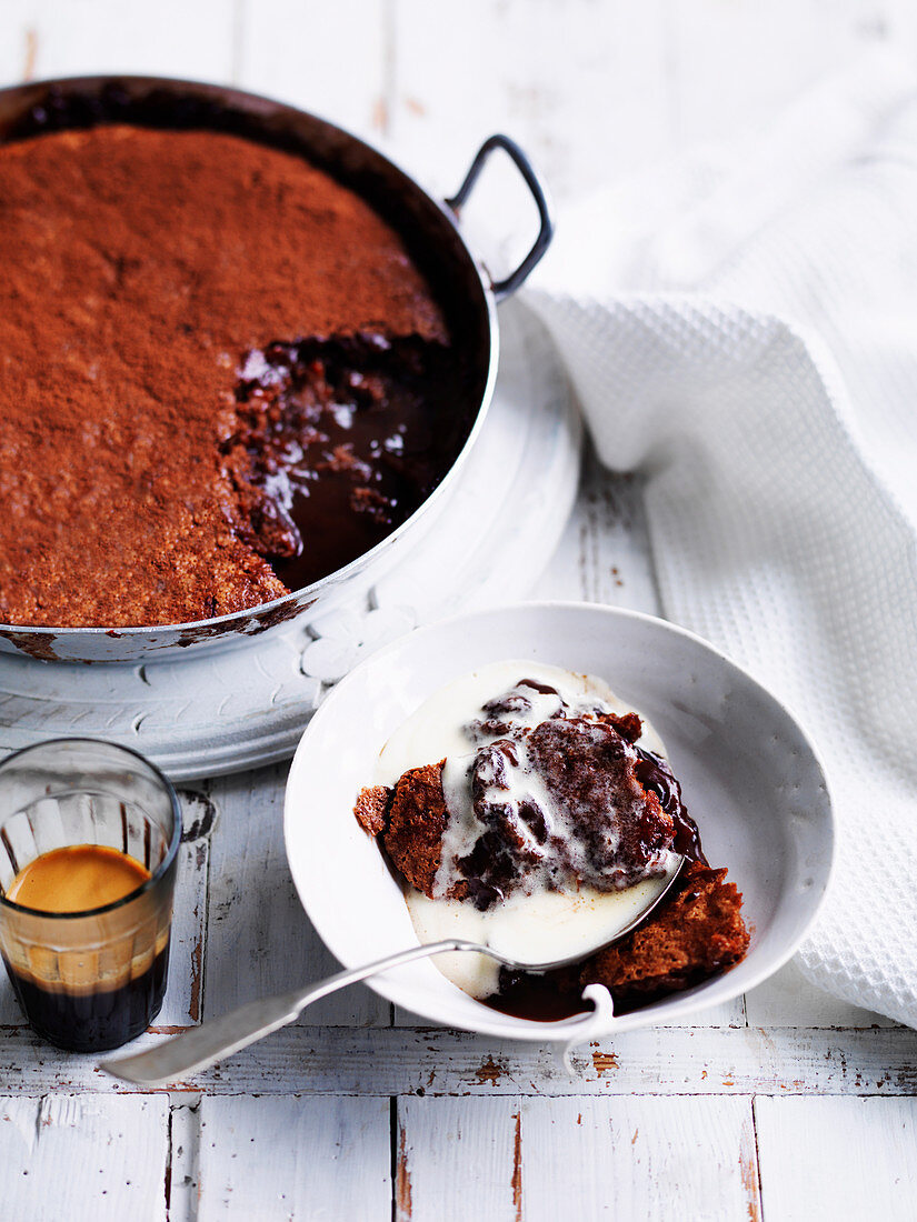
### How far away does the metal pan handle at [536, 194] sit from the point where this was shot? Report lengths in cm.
around 68 centimetres

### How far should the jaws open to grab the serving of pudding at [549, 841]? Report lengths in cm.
around 10 centimetres

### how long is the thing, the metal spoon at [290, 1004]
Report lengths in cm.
around 17 centimetres

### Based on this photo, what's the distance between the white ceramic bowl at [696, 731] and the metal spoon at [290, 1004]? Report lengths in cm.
around 17 centimetres

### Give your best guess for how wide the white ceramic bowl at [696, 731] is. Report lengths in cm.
around 17 centimetres

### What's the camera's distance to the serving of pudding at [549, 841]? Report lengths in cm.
around 56 centimetres

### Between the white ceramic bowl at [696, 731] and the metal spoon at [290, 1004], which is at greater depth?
the white ceramic bowl

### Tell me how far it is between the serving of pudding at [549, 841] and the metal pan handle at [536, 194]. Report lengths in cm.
around 25 centimetres

